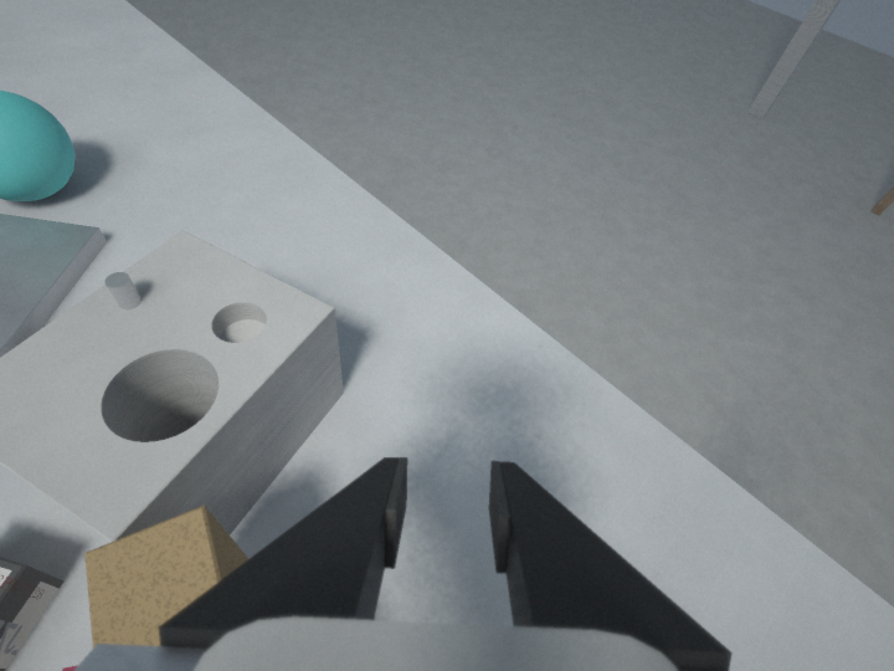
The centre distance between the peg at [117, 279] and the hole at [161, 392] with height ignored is 5.0 cm.
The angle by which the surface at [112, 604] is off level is 0 deg.
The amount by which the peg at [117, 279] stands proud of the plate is 1.3 cm.
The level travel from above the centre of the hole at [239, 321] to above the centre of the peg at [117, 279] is 4.6 cm.
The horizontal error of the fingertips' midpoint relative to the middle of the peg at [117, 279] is 15.5 cm.
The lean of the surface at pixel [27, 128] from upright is 38 deg.
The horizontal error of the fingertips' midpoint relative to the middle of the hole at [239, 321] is 11.5 cm.
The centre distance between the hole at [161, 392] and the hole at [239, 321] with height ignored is 4.0 cm.
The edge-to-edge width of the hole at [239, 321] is 2.2 cm.
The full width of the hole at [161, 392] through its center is 3.9 cm.
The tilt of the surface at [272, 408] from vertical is 0 deg.
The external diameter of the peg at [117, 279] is 0.9 cm.
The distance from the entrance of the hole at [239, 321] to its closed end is 1.2 cm.
